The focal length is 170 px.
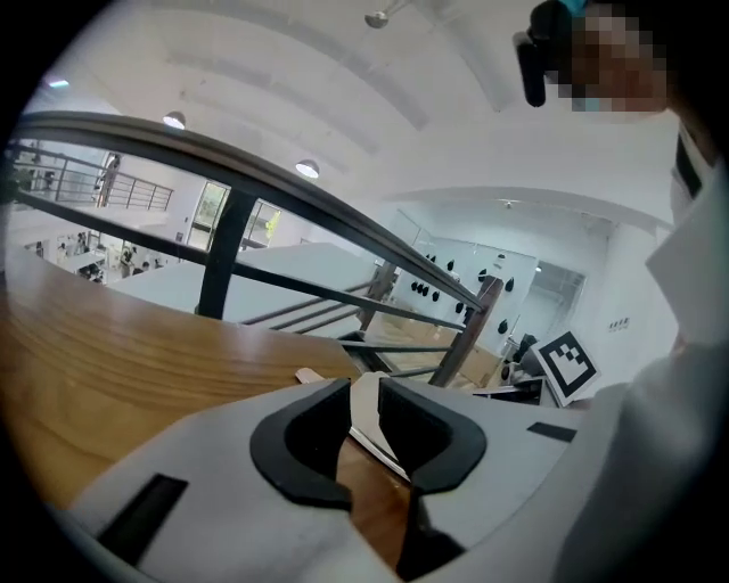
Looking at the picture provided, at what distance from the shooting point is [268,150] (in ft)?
11.934

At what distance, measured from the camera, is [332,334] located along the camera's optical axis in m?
2.455

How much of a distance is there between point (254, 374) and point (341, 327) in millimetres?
2373

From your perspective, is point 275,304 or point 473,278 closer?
point 275,304

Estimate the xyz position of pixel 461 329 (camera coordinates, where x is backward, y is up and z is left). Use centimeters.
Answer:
(-116.2, -28.0, -69.5)

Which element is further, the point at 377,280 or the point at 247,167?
the point at 377,280

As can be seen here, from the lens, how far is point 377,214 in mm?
3363

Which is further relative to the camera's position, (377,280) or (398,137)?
(398,137)

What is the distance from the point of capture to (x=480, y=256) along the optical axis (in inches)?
131.02

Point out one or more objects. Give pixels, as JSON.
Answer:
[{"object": "clip", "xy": [367, 416]}]

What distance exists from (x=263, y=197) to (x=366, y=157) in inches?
194.21

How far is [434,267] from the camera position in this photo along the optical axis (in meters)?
0.712

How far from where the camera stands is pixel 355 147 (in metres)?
3.615

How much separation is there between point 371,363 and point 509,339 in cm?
599.0

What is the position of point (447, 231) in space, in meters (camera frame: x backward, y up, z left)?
(-4.031, 1.530, -2.028)

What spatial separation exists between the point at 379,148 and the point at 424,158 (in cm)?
190.2

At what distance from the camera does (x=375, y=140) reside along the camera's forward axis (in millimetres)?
3263

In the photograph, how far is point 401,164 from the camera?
273.3 cm
